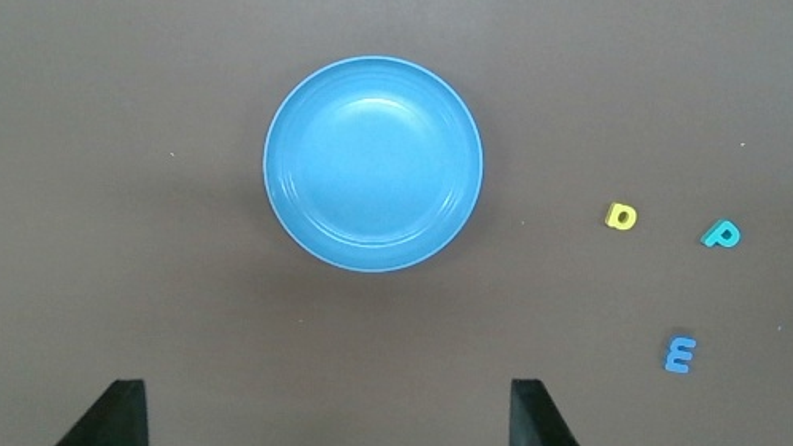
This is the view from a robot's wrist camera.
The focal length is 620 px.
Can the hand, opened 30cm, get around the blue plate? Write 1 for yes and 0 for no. 1
